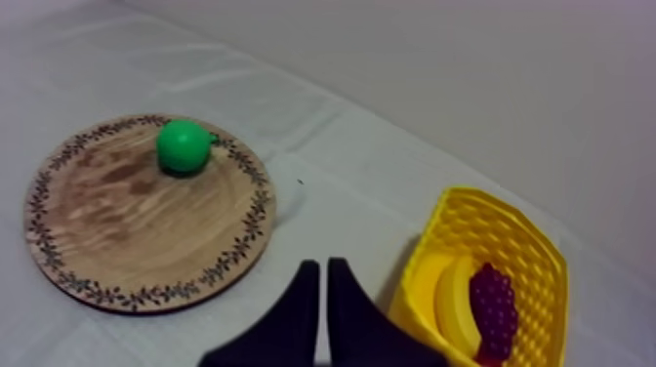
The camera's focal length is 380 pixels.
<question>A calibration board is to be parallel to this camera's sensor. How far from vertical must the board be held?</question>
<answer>41°</answer>
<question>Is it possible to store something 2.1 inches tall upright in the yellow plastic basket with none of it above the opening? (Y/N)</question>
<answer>Y</answer>
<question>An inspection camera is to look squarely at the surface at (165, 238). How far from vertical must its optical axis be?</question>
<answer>2°</answer>
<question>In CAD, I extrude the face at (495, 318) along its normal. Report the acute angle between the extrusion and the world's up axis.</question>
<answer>28°</answer>
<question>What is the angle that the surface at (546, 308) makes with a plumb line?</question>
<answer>14°</answer>
